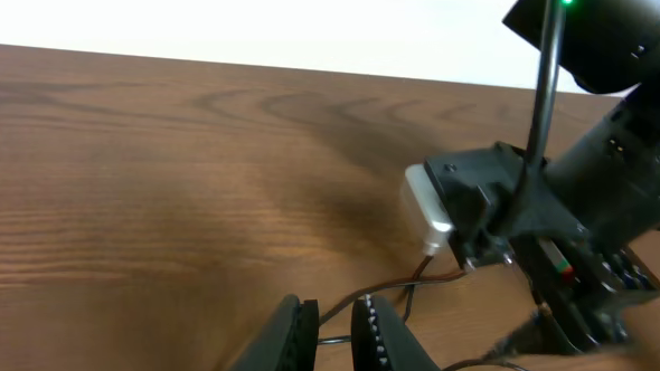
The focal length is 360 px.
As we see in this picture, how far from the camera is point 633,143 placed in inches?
6.47

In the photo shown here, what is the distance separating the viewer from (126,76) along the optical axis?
51.4cm

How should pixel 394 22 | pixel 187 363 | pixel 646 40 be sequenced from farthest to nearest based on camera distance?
pixel 394 22 → pixel 187 363 → pixel 646 40

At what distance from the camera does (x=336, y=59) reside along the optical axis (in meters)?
0.62

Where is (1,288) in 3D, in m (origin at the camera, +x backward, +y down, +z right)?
(-0.316, 0.089, -0.283)

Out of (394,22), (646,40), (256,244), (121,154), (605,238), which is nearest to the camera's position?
(646,40)

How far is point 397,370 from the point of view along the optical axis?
0.198 feet

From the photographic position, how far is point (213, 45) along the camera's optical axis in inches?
21.91

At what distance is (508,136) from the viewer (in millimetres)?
649

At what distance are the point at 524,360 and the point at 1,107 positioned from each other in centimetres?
66.3

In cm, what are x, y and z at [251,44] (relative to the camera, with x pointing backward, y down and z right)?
(-56.7, -22.0, -12.2)

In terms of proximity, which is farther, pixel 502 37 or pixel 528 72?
pixel 528 72

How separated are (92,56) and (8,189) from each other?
24.2cm

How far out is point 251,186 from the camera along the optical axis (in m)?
0.45

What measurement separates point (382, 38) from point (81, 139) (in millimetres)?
462

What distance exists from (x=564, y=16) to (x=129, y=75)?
53.7 centimetres

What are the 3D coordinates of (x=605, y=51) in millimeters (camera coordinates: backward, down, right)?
(-152, -57, 118)

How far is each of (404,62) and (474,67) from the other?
0.15m

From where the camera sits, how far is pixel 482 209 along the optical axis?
0.548ft

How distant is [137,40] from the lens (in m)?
0.53

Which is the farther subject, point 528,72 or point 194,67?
point 528,72

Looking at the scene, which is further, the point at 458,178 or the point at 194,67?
the point at 194,67
